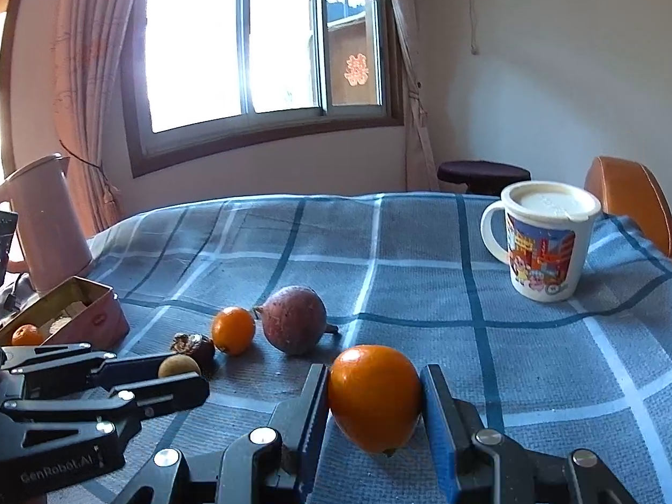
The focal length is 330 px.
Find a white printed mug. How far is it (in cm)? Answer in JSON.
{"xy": [548, 218], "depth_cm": 23.7}
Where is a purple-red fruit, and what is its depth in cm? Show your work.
Position in the image: (292, 314)
Endpoints: (276, 292), (312, 347)
Apparent span = √((312 - 276)² + (347 - 292)²) = 66 px
Actual span ≈ 4.8 cm
Depth = focal length × actual span / apparent span = 330 × 4.8 / 66 = 24.0 cm
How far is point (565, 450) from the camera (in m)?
0.150
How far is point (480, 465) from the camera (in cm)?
6.9
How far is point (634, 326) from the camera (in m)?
0.205
